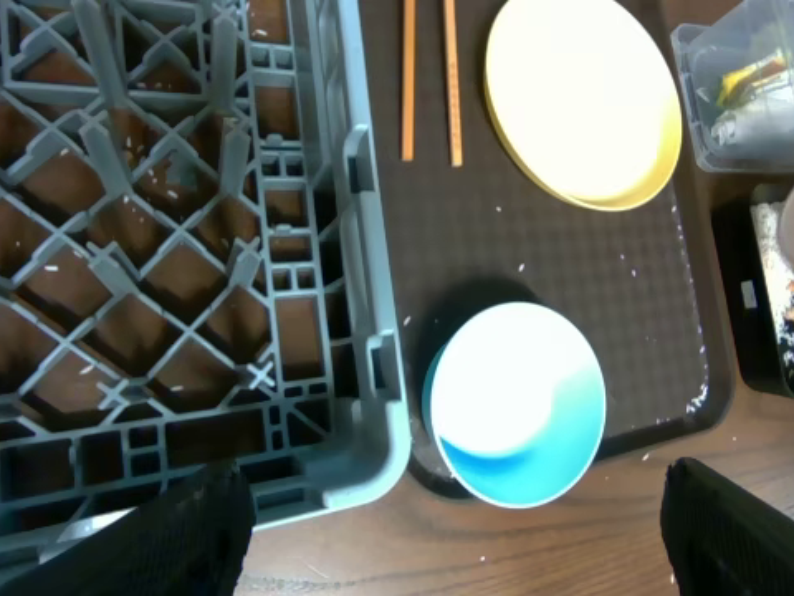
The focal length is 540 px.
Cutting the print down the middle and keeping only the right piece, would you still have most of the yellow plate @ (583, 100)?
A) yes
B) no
A
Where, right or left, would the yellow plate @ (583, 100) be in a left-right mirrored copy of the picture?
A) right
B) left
B
